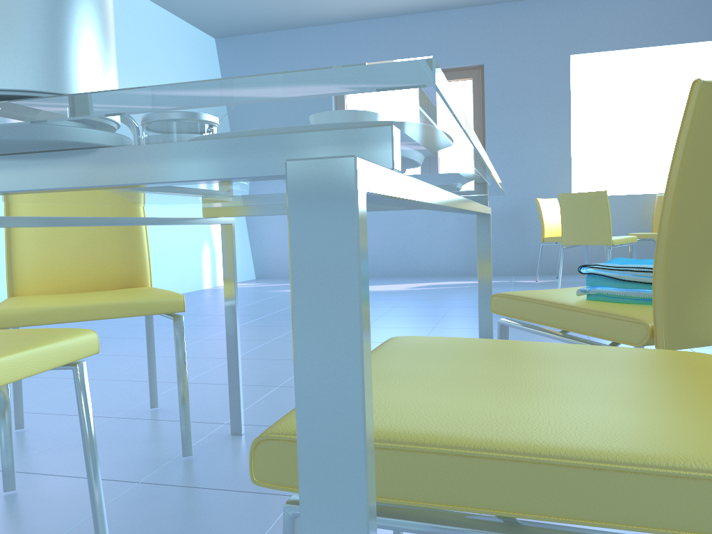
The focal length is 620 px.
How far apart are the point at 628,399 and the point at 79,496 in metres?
1.13

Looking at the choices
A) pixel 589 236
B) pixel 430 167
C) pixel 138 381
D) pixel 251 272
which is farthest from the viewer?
pixel 251 272

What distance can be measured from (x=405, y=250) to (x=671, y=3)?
10.3 feet

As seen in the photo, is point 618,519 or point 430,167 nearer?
point 618,519

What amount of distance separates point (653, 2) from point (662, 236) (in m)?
5.41

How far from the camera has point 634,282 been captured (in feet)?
3.38

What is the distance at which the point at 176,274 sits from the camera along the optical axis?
513 cm

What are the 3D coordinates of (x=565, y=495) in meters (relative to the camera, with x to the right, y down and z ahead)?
(0.13, 0.14, 0.38)

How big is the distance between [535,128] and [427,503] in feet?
18.5

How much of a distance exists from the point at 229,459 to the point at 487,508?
112 cm

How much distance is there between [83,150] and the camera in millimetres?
387

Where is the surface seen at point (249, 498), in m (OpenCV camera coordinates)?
(-0.21, 0.45, 1.20)

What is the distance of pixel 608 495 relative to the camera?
1.24 ft

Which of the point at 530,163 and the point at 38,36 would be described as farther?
the point at 530,163

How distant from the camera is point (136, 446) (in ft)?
4.99

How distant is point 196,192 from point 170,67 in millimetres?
5059

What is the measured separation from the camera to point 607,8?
5406 millimetres

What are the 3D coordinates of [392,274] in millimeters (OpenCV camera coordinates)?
(360, 72, 6083)

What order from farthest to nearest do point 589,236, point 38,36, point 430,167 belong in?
point 589,236
point 430,167
point 38,36

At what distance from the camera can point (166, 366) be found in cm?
241

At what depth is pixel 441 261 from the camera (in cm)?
595

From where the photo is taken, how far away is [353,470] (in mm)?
267

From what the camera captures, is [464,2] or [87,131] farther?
[464,2]
